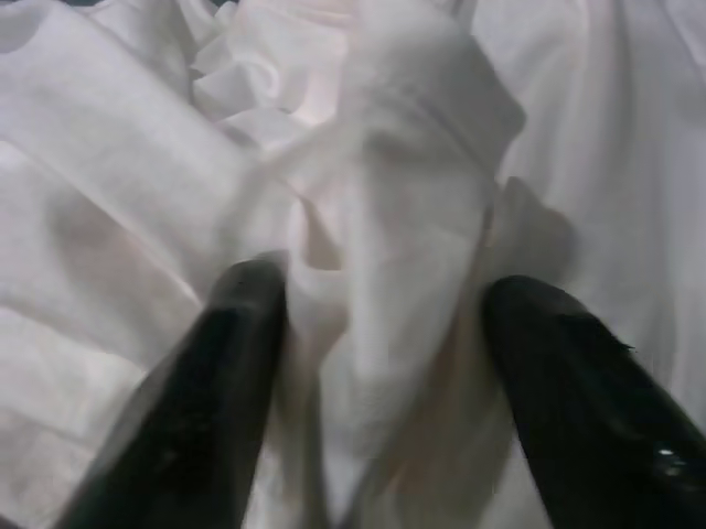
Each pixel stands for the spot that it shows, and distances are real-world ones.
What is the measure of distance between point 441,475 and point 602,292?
0.058 m

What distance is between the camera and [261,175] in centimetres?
9.9

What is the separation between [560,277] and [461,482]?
0.052 meters

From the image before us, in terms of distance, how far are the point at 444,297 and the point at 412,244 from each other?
0.011 meters

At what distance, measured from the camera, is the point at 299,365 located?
0.083 m

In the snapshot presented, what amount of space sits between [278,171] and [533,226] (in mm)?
60

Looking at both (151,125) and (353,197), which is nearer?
(353,197)

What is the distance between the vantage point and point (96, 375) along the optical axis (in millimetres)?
96

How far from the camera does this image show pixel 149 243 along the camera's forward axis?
0.098m

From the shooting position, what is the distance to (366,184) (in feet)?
0.234

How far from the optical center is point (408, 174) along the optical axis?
0.076 metres

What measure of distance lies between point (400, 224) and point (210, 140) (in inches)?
2.06

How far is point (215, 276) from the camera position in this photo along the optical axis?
9.8cm

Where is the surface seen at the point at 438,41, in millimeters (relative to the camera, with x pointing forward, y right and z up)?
(78, 15, 39)

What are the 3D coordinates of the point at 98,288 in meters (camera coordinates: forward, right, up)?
(0.099, -0.057, -0.005)

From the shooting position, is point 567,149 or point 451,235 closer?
point 451,235

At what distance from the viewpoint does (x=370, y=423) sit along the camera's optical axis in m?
0.072

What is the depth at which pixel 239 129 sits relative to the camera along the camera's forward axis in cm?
11.5

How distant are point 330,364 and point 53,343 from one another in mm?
65

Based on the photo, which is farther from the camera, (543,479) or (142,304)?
(142,304)

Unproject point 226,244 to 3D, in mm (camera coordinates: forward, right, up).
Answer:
(98, -28, 4)
